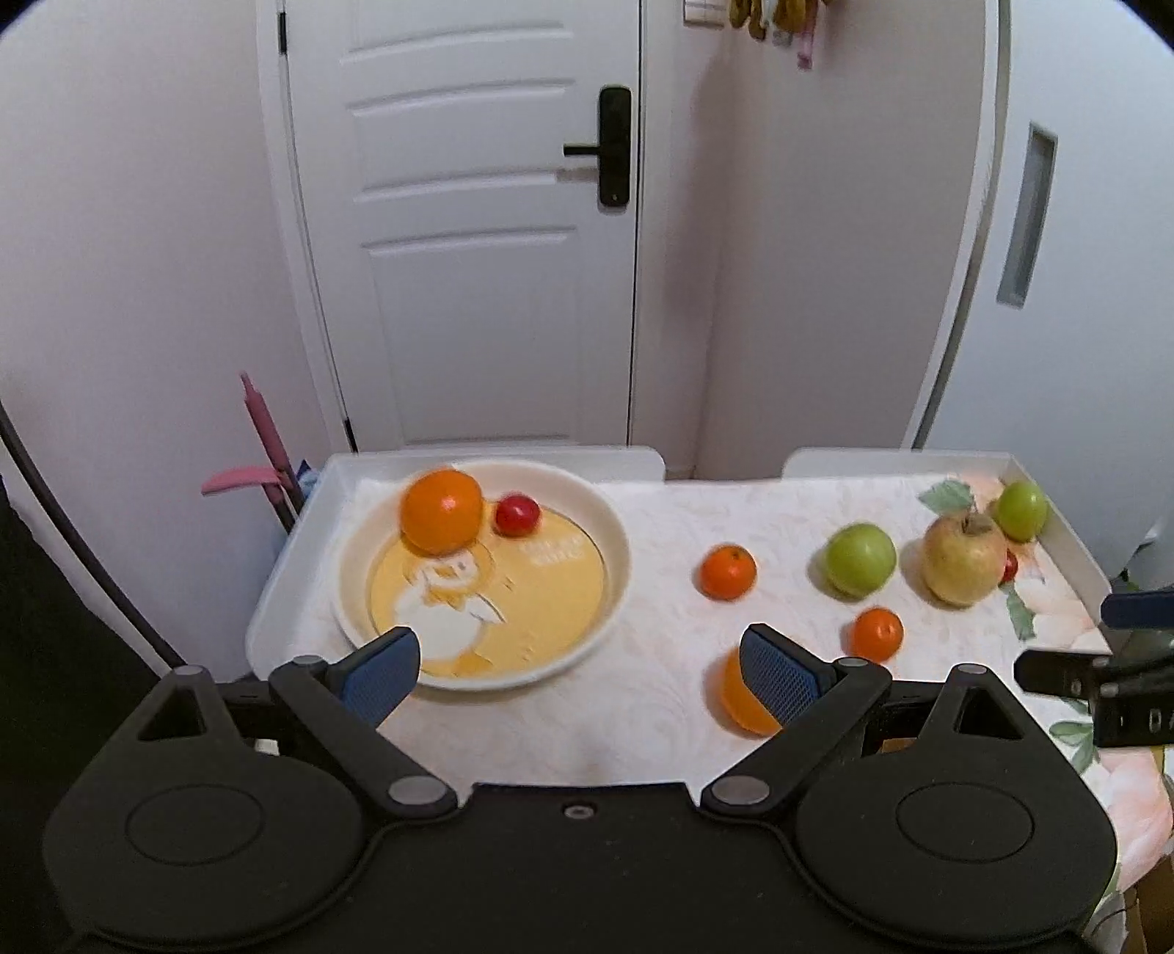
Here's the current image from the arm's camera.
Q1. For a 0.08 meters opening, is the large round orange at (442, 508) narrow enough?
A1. Yep.

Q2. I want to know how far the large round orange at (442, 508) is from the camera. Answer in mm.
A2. 358 millimeters.

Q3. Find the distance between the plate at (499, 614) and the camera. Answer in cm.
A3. Close to 34.4 centimeters.

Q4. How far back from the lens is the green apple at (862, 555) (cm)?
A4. The camera is 33.3 centimeters from the green apple at (862, 555).

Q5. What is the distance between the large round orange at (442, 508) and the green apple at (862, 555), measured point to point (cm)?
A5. Somewhere around 28.5 centimeters.

